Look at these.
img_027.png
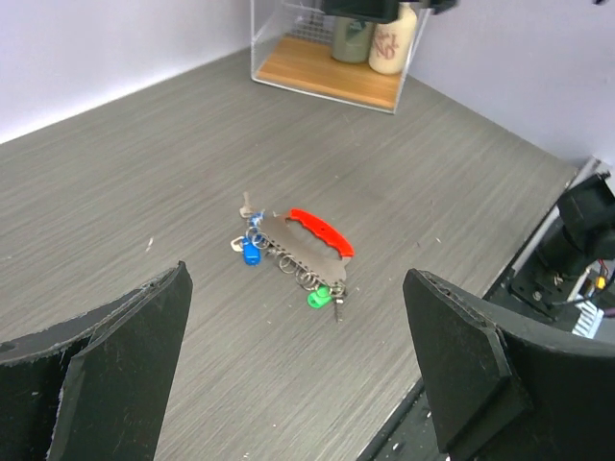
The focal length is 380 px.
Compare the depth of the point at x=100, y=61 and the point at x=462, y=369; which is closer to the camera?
Of the point at x=100, y=61 and the point at x=462, y=369, the camera is closer to the point at x=462, y=369.
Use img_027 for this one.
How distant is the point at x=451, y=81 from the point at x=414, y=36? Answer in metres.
In the real scene, the point at x=414, y=36 and the point at x=451, y=81 are separated by 0.131 meters, point to point.
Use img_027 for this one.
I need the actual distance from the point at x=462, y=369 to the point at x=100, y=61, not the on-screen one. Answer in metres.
Measured in 3D, the distance from the point at x=462, y=369 to the point at x=100, y=61 is 0.770 meters.
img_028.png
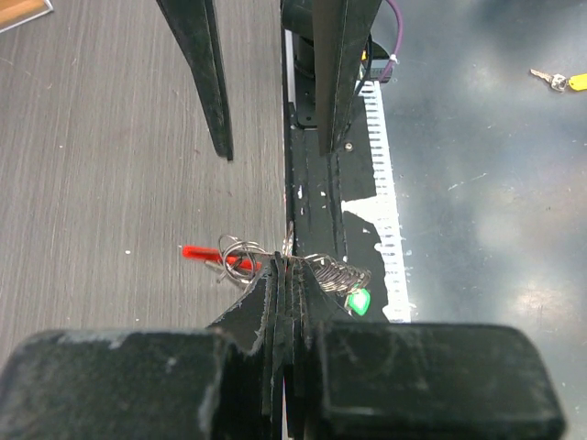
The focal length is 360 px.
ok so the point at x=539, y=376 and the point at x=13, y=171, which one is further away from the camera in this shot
Of the point at x=539, y=376 and the point at x=13, y=171, the one with the larger depth is the point at x=13, y=171.
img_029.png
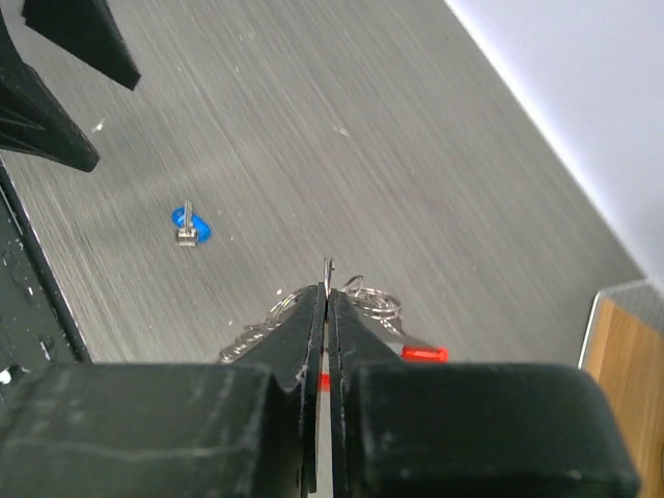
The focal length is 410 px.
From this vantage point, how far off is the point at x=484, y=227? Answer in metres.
From the viewpoint of this photo, the point at x=484, y=227 is 0.560 meters away.
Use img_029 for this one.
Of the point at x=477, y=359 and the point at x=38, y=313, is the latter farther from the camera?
No
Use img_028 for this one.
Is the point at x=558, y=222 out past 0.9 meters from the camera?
No
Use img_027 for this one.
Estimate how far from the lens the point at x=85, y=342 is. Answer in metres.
The point at x=85, y=342 has a depth from the camera of 0.078 meters.
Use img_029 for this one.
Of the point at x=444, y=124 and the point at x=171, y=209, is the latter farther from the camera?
No
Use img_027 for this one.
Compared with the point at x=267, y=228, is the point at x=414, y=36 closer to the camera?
No
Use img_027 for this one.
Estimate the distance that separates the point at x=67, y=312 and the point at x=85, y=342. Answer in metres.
distance from the point at x=67, y=312 to the point at x=85, y=342 is roughly 0.449 meters
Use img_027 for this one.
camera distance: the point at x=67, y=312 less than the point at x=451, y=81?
Yes
